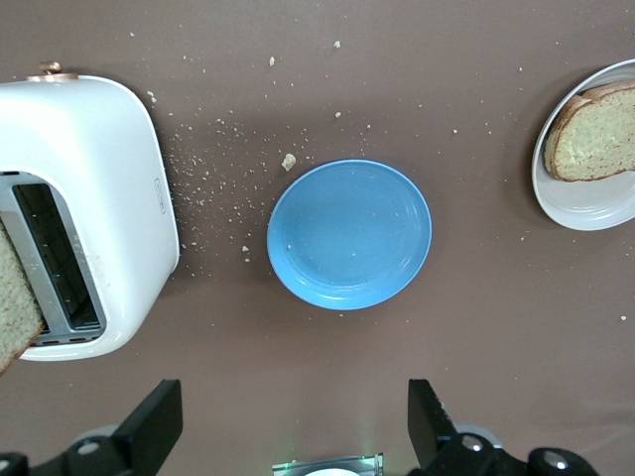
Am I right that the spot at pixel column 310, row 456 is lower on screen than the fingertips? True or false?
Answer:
true
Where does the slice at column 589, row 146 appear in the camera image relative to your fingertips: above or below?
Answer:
above
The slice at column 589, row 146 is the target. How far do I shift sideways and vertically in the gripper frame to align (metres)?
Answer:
0.314 metres to the right, 0.147 metres up
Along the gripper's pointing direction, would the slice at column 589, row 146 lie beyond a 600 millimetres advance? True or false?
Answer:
false
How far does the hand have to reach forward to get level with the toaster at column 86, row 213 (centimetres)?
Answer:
12.1 centimetres
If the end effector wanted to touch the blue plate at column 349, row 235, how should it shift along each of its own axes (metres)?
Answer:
0.046 metres to the right, 0.043 metres up, 0.319 metres forward
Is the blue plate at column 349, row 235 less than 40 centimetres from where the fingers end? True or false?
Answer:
true
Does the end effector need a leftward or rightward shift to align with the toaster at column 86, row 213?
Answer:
left
